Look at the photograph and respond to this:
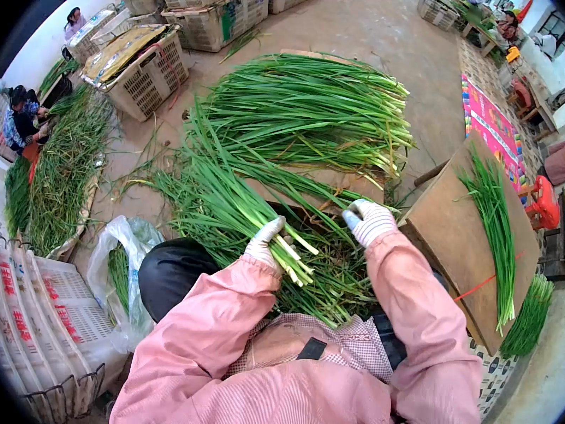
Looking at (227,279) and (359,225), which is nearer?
(227,279)

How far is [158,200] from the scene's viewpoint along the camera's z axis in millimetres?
815

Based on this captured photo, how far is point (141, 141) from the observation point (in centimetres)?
92.0

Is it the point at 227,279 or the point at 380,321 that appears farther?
the point at 380,321

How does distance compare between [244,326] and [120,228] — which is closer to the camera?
[244,326]

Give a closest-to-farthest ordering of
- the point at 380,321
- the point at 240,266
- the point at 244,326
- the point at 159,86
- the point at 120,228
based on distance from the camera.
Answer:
the point at 244,326
the point at 240,266
the point at 380,321
the point at 120,228
the point at 159,86

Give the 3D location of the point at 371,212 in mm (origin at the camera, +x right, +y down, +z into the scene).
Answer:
(156, 0, 360)

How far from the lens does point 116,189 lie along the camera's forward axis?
0.840 m

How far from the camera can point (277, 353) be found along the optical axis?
31.5 centimetres

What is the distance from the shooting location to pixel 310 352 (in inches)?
11.64

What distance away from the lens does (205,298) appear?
0.296 metres

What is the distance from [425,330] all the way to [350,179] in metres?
0.350

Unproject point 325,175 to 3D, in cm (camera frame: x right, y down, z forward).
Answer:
(9.6, -8.0, 47.1)

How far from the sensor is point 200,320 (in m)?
0.268

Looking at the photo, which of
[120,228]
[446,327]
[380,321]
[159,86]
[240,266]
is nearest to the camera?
[446,327]

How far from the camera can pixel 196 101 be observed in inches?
18.44

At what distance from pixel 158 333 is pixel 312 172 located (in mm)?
426

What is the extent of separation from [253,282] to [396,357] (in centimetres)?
32.3

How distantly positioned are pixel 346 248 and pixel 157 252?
1.476ft

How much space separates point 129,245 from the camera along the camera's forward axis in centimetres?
61.2

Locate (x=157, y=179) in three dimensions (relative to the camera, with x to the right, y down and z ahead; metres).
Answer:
(-0.557, -0.142, 0.846)

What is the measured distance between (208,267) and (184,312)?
5.49 inches

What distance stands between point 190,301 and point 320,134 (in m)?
0.405
